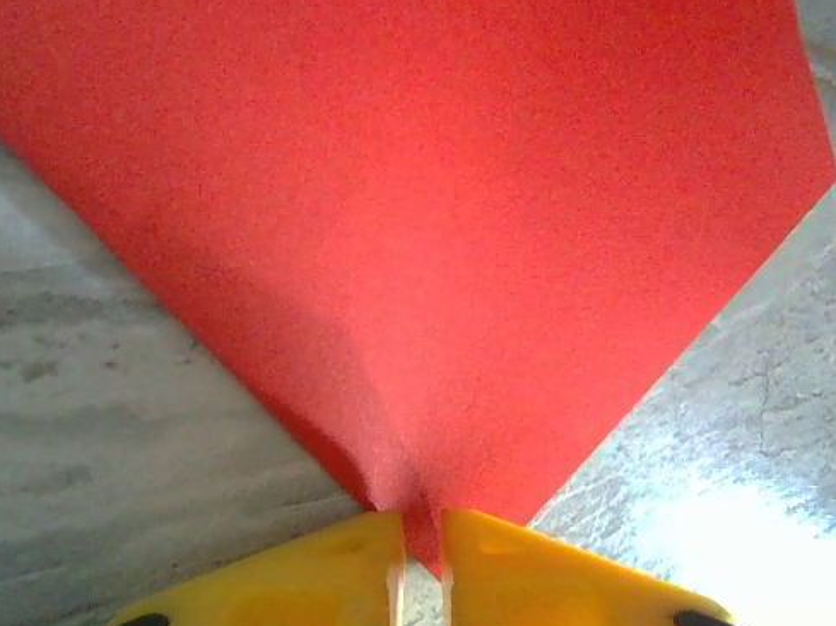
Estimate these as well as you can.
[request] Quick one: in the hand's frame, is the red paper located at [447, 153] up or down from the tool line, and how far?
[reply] 53 mm up.
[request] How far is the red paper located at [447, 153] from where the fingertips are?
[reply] 54 mm.
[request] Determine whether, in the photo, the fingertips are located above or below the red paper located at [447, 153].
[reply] Below.
